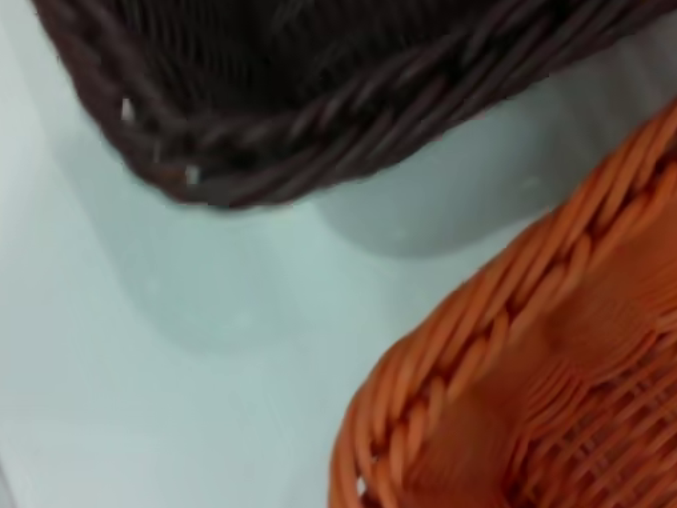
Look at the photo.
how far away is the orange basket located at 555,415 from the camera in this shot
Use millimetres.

205 mm

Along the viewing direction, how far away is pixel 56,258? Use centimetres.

25.7 cm

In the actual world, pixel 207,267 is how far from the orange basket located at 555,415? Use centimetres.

11.2 cm

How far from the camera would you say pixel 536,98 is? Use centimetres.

24.1 cm

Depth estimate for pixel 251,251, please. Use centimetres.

24.9 cm

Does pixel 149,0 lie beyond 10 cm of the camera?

yes

